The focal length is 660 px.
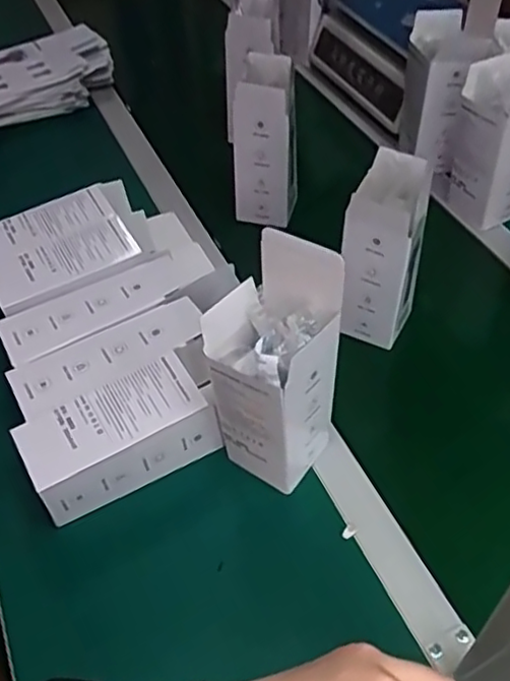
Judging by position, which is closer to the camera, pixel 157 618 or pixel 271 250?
pixel 271 250

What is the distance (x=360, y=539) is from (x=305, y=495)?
64mm

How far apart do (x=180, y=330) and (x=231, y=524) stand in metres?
0.191

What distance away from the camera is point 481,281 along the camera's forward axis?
0.880 metres

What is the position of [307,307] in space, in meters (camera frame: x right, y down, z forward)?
(0.040, -0.025, 0.497)

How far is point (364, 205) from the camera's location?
0.622 m

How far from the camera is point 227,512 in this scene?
0.615 meters

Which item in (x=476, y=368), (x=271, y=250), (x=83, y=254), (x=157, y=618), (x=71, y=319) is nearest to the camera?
(x=271, y=250)

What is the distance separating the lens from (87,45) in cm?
110.5

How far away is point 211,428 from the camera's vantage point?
2.034 feet

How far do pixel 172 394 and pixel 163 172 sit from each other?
0.682m

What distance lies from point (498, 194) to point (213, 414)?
1.500 feet

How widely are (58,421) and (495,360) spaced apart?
583mm

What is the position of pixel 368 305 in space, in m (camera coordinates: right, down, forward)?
(0.119, -0.037, 0.685)

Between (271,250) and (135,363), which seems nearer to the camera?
(271,250)

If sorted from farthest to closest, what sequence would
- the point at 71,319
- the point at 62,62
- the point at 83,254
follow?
the point at 62,62, the point at 83,254, the point at 71,319

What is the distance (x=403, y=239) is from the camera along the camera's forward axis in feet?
1.986

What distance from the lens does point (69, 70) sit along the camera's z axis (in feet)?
3.418

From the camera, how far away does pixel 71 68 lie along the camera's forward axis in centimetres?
104.6

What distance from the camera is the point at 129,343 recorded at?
64.7 cm

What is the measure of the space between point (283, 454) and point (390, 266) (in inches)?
8.55

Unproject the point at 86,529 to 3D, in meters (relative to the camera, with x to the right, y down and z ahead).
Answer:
(-0.156, 0.175, 0.613)

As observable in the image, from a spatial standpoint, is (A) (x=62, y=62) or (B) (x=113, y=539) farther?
(A) (x=62, y=62)
